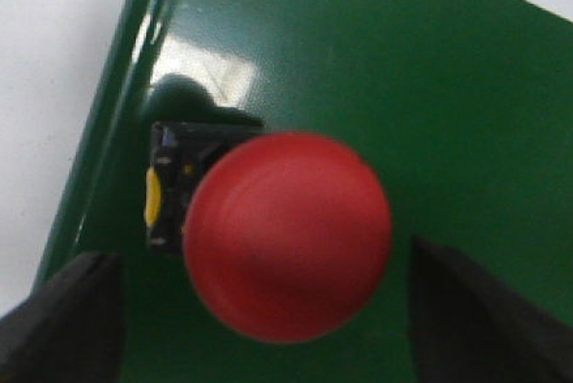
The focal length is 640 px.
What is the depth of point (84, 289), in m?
0.095
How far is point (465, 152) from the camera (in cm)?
20.7
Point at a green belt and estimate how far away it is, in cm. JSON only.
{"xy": [473, 94], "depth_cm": 20.4}
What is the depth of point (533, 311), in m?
0.091
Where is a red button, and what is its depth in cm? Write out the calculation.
Position in the image: (287, 235)
Edges: (248, 334), (326, 138)
Span in the image = √((326 - 248)² + (334 - 138)²) = 211 px
Actual span ≈ 4.0 cm
Depth = focal length · actual span / span in the image = 640 · 4.0 / 211 = 12.1 cm
